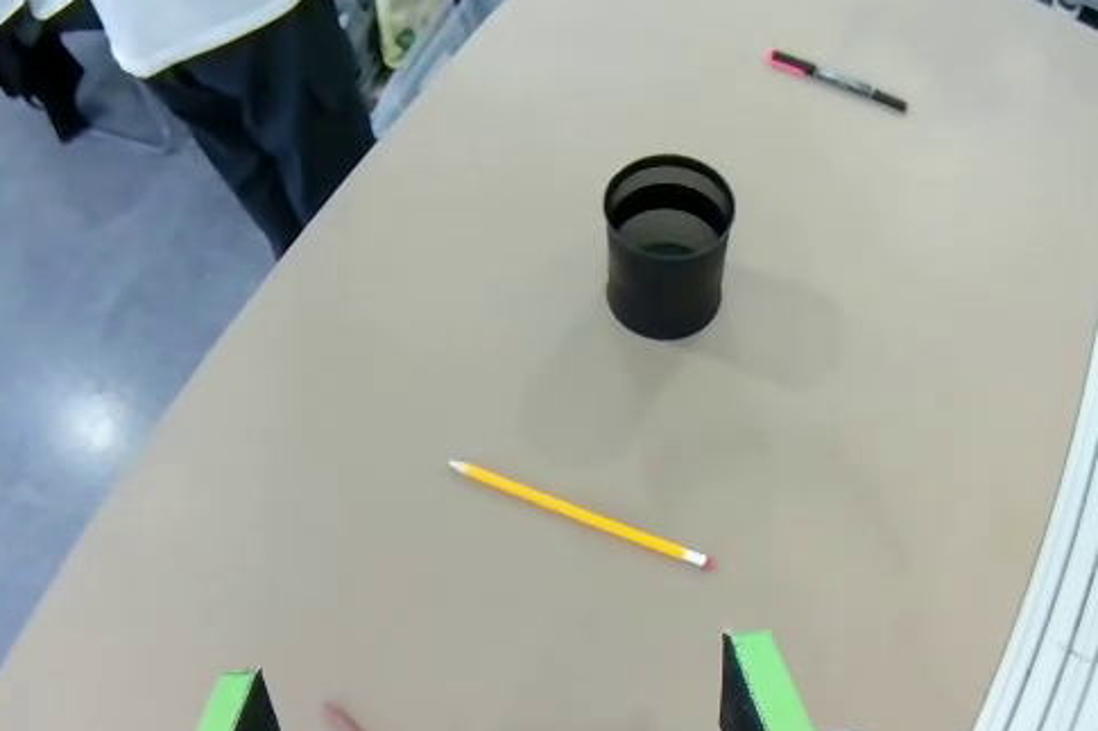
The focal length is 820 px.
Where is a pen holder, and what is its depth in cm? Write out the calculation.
Pixel: (666, 207)
Endpoints: (610, 247), (725, 247)
Apparent span = 725 - 610 = 115 px
Physical span: about 7.1 cm
Depth = focal length * physical span / apparent span = 820 * 7.1 / 115 = 50.6 cm
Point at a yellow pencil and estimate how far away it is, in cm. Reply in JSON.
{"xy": [469, 471], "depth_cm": 54.4}
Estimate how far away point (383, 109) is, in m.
1.726
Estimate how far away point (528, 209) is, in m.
0.622
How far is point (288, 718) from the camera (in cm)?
50.3
